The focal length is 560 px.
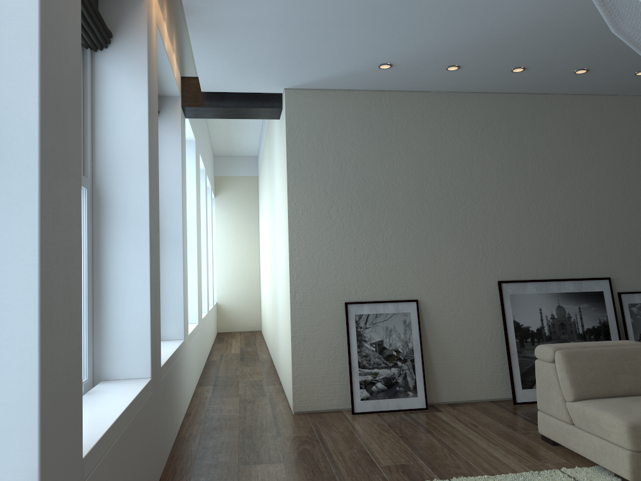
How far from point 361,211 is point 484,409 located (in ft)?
6.92

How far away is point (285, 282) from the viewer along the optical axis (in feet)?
18.4

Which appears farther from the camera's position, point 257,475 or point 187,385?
point 187,385

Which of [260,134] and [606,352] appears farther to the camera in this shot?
[260,134]

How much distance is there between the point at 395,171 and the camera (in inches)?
209

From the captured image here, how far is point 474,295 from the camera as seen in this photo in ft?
17.5

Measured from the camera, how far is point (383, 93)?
5.33 meters

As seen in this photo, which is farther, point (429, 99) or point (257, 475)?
point (429, 99)

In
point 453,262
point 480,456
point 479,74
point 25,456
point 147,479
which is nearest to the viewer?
point 25,456

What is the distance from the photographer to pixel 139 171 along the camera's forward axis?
131 inches

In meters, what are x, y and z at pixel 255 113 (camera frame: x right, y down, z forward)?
(-0.66, -1.29, 5.61)

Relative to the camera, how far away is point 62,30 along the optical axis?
5.60ft

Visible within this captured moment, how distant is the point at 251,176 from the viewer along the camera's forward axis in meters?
12.6

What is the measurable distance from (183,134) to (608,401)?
14.1 ft

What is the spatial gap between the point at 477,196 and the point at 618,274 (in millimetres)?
1656

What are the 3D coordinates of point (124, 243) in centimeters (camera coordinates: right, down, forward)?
(-116, 2, 329)

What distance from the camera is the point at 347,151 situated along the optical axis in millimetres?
5246

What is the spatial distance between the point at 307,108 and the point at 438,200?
1.53 meters

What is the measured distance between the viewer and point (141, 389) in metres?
2.95

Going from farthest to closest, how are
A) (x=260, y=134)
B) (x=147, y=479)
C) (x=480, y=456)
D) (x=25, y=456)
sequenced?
(x=260, y=134) → (x=480, y=456) → (x=147, y=479) → (x=25, y=456)

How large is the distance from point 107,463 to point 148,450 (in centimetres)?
99

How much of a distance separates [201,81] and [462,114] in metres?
2.50

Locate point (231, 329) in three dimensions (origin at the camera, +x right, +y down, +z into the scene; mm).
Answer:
(-1965, 1965, 12315)
